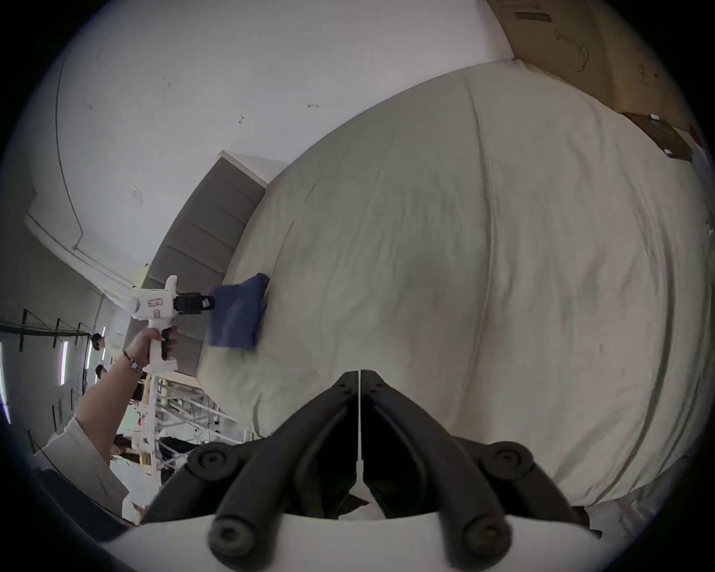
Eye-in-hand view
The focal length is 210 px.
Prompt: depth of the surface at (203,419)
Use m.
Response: about 1.40 metres

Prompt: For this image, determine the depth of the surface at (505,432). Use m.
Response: about 0.13 metres

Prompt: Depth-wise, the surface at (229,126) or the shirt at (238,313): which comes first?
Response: the shirt at (238,313)

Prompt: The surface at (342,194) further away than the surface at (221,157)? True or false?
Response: false

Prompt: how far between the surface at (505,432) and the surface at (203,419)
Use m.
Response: about 2.35 metres

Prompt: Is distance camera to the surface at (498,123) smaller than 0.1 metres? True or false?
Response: false

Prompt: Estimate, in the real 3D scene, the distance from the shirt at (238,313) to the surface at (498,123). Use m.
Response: about 0.71 metres

